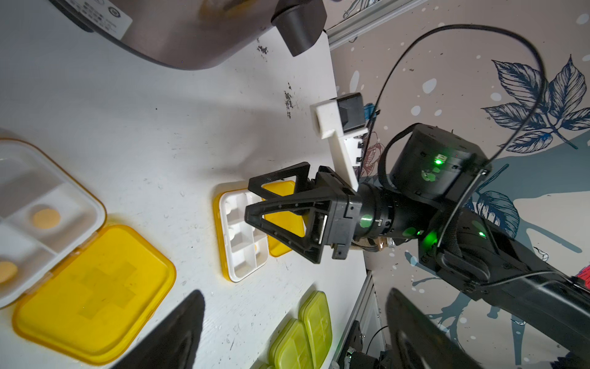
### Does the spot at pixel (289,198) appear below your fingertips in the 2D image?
No.

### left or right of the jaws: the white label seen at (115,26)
Should be left.

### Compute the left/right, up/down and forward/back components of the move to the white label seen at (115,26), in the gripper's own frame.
Move the gripper 4.5 inches to the left, 4.4 inches up and 3.9 inches forward.

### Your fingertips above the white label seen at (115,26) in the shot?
No.

